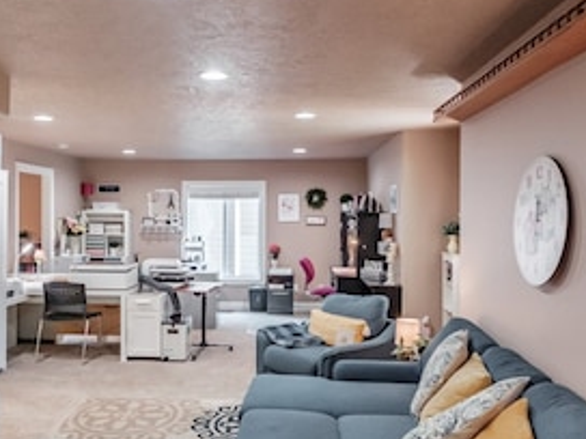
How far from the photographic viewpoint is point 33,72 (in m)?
3.36

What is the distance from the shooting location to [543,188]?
8.43 ft

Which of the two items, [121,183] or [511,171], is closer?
[511,171]

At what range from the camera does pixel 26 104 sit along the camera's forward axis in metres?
4.29

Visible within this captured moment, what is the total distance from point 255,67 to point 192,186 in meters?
5.92

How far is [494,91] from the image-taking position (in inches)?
116

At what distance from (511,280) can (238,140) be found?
13.5ft

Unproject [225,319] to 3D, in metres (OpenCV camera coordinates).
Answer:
(-1.00, 1.43, 8.04)

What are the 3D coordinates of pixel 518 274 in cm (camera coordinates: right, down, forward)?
(115, 28, 300)

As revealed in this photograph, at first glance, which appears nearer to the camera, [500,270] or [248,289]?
[500,270]

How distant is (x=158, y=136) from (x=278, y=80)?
2.92 m

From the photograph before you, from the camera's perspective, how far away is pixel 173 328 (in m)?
5.75

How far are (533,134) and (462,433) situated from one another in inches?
56.2

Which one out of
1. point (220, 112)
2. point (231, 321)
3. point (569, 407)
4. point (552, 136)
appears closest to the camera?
point (569, 407)

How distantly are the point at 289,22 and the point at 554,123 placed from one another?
49.0 inches

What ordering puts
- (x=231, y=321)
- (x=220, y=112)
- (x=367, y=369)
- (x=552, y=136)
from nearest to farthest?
(x=552, y=136), (x=367, y=369), (x=220, y=112), (x=231, y=321)

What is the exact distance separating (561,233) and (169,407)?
3.14 metres

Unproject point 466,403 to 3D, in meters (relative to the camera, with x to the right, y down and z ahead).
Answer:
(0.72, 0.77, 2.42)

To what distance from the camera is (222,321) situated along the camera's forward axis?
310 inches

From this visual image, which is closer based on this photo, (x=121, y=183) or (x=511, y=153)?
(x=511, y=153)

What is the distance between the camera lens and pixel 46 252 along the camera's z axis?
25.1 ft

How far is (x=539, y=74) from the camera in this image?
2608 mm

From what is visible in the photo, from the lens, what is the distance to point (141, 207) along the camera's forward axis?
8947mm
